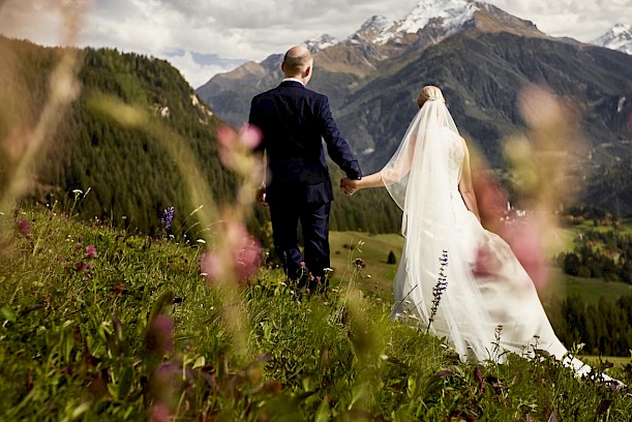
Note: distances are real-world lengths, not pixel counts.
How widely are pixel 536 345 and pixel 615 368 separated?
57.8 inches

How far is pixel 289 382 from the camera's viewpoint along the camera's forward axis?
3476 mm

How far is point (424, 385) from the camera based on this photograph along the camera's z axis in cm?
351

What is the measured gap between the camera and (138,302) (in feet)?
13.4

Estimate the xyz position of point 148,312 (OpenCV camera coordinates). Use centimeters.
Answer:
(-98, 59, 358)

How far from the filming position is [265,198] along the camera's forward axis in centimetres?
883

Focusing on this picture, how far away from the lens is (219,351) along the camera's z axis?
3.36 metres

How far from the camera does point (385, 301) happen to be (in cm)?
1025

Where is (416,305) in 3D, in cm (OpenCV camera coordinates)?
(136, 129, 834)

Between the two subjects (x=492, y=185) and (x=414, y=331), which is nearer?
(x=414, y=331)

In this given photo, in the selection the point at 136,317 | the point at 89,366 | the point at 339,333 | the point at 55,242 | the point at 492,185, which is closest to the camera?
the point at 89,366

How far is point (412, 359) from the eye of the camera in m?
4.11

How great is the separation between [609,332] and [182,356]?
8655 cm

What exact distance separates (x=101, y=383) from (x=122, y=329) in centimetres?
49

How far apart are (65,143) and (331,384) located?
199 centimetres

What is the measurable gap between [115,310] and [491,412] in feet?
7.84

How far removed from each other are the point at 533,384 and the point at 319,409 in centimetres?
321

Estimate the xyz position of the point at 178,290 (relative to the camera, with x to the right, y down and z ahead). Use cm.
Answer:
(-100, 58, 446)

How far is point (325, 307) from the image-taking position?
471 centimetres

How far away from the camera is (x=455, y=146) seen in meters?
9.10

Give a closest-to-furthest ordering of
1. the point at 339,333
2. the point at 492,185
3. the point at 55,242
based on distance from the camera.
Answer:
the point at 339,333
the point at 55,242
the point at 492,185

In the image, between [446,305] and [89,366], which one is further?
[446,305]
